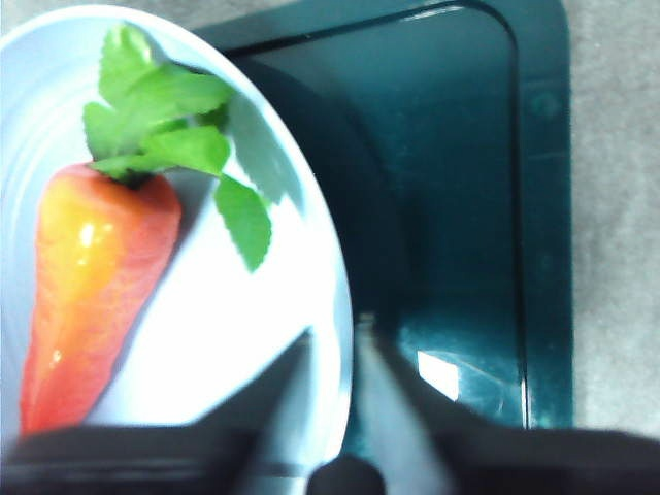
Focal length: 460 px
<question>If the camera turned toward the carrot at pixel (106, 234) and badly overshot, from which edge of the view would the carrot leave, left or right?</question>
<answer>Right.</answer>
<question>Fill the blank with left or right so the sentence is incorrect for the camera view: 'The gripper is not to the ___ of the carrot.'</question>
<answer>Right.</answer>
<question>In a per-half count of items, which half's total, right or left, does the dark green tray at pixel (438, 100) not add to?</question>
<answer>Left.</answer>
